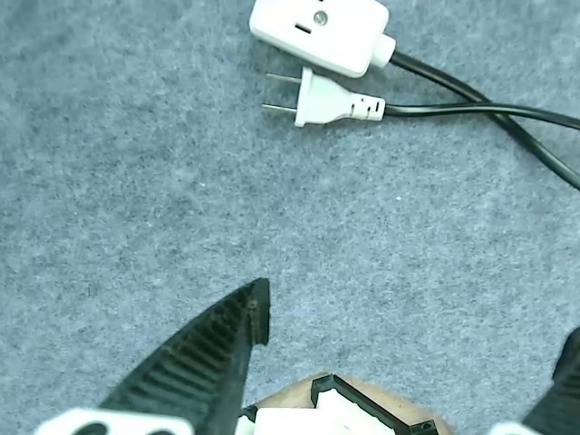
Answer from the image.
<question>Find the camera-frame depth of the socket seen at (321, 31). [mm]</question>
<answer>Depth: 155 mm.</answer>
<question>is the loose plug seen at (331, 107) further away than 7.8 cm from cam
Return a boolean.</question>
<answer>True</answer>
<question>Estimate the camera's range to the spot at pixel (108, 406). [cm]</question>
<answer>About 7.7 cm from the camera.</answer>
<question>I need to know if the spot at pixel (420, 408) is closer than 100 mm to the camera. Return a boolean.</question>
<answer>False</answer>
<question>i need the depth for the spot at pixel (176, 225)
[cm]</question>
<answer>I'd estimate 20.2 cm.</answer>
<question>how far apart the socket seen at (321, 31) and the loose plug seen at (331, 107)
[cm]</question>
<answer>approx 3.0 cm</answer>
